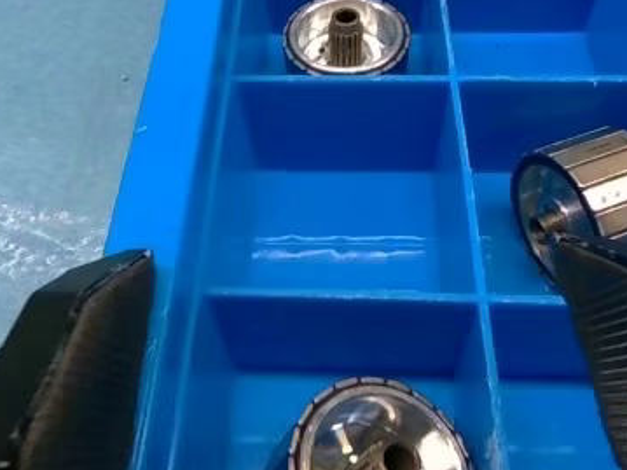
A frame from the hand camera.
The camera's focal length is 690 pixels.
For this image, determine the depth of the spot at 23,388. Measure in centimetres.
6.7 cm

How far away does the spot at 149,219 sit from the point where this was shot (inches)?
4.7 in

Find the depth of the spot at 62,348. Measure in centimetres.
7.2 cm

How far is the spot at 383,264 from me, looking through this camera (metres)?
0.177 m

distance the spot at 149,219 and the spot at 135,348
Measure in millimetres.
33 mm

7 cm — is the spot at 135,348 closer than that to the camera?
No

